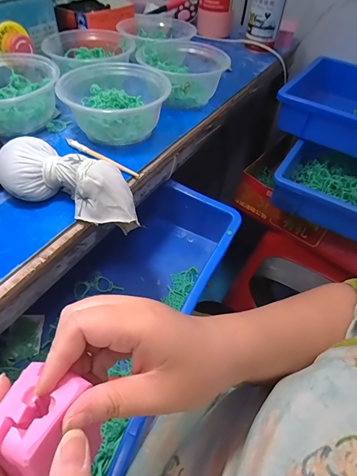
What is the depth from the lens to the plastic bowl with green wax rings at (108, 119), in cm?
41.0
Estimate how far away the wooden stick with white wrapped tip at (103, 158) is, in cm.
37.1
